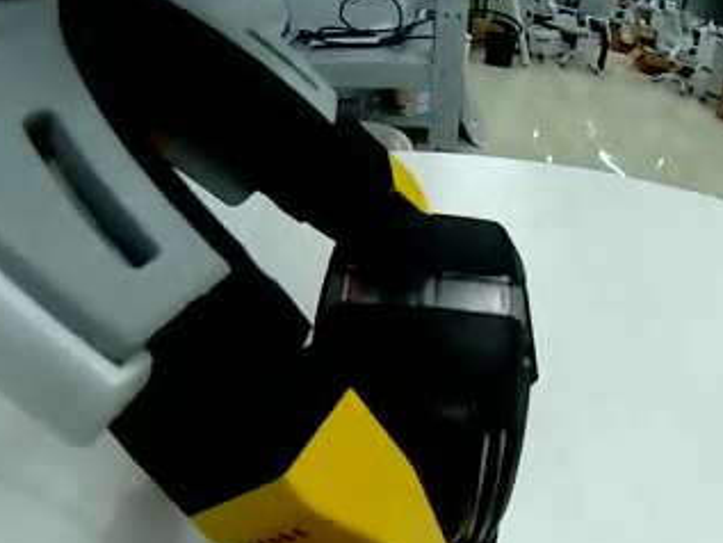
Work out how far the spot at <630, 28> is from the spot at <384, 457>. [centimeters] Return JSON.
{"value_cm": 566.5}
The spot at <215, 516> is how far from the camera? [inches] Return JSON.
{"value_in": 2.4}
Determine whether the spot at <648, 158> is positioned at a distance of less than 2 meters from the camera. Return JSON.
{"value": false}
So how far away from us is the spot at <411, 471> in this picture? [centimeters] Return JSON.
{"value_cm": 7.1}
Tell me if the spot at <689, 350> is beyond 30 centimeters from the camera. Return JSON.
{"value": false}
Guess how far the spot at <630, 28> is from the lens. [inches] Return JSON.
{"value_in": 164.1}
